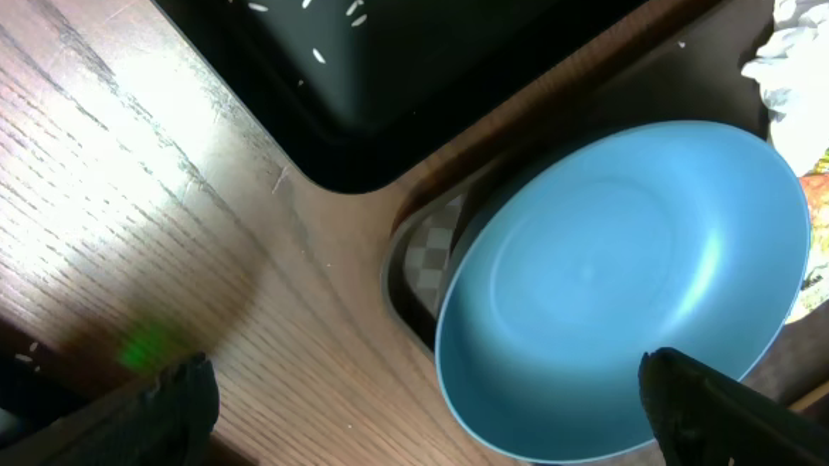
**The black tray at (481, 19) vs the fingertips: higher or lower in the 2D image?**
higher

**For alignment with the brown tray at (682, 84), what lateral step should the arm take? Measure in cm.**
right by 13.3 centimeters

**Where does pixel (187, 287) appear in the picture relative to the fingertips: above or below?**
above

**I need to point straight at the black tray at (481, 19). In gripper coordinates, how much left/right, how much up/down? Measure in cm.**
right by 2.5 centimeters; up by 5.9 centimeters

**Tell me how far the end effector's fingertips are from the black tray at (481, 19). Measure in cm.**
16.1 centimeters

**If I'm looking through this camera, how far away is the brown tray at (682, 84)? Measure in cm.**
23.5 centimeters

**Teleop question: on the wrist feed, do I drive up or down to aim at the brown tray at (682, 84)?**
up

